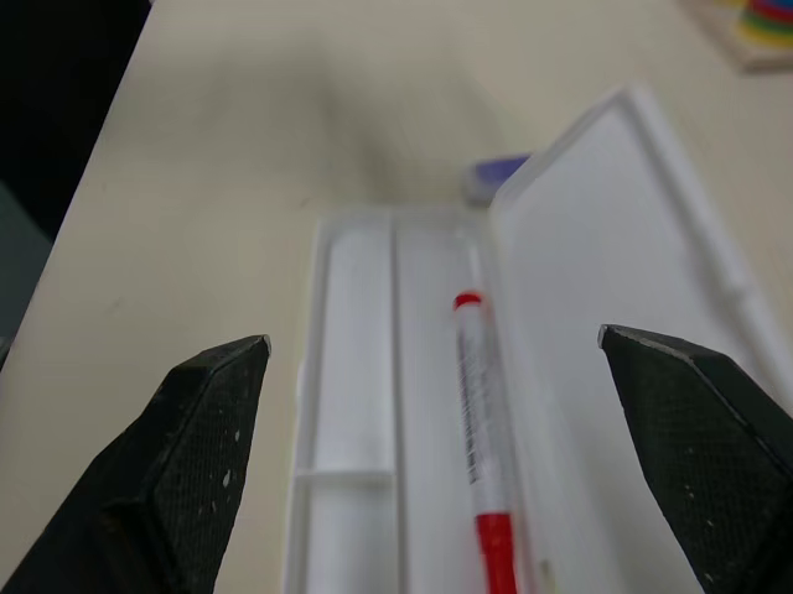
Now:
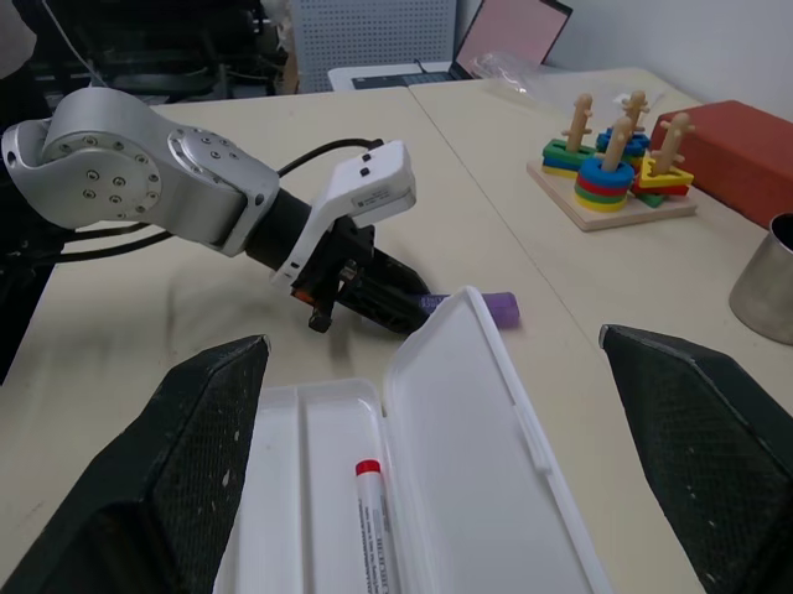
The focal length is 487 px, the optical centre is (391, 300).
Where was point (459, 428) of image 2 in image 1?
[595, 256]
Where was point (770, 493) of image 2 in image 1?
on the gripper
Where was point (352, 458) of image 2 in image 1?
[450, 292]
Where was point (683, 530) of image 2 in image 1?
on the gripper
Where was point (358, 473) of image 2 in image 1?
[457, 306]
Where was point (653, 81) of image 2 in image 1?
out of view
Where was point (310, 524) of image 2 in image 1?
[401, 351]
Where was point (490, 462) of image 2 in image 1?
[640, 291]
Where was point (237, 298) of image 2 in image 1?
[322, 119]
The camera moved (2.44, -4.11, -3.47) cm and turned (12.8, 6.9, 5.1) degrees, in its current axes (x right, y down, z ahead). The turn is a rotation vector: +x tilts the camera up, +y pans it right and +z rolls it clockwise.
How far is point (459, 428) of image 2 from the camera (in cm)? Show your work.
Same point in image 1: (595, 256)
Lens distortion: small
Corrected for the turn = (595, 256) rotated by (-12.8, -6.9, -5.1) degrees = (529, 350)
Disparity in y = 350 - 428 = -78 px
Pixels from centre = 350 - 300 = 50 px
Depth = (focal length × move down - pixels from centre × move ahead) / disparity = (487 × (-4.11) - 50 × (-3.47)) / (-78) = (-2001.57 - (-173.5)) / (-78) = -1828.07 / (-78) = 23.4 cm
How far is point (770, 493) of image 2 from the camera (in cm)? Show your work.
Same point in image 1: it moves with the camera, so can't triangulate
Estimated depth ≈ 5.9 cm
